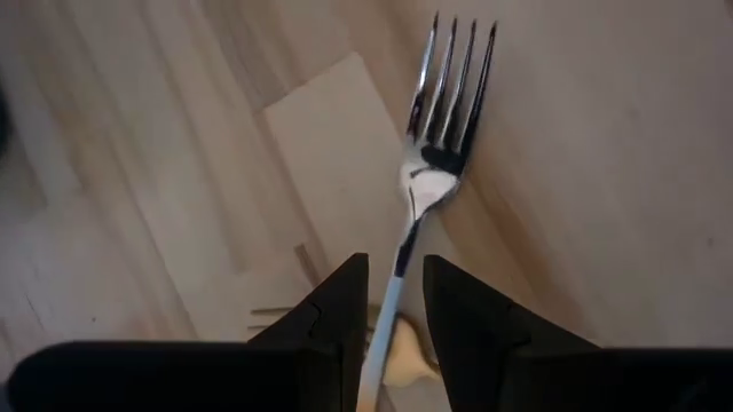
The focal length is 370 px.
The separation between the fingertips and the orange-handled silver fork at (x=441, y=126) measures 0.049 m.
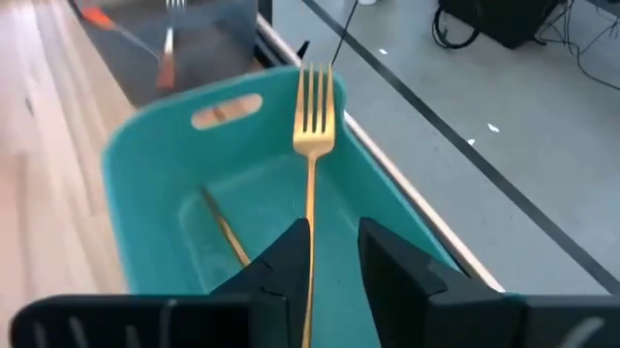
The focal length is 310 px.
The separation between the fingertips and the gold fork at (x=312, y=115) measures 0.111 m.
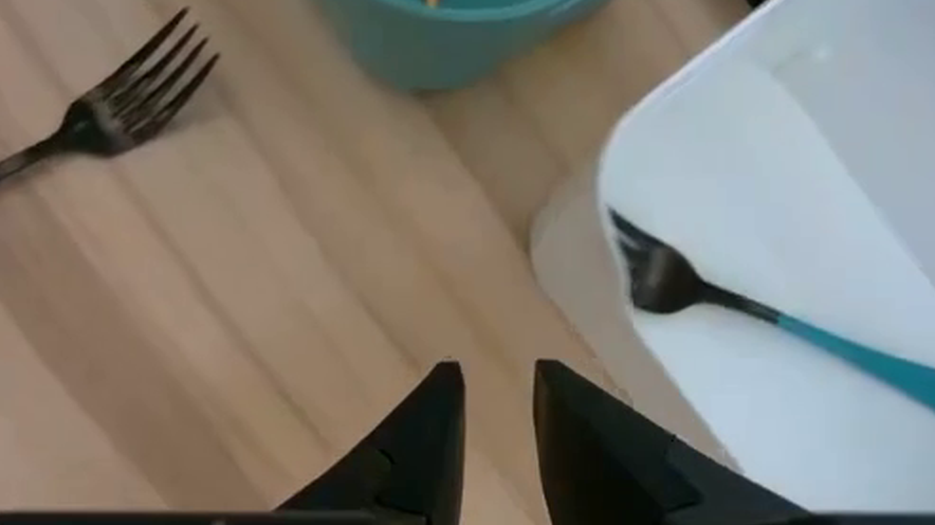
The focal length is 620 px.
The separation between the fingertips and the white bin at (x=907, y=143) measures 0.190 m.
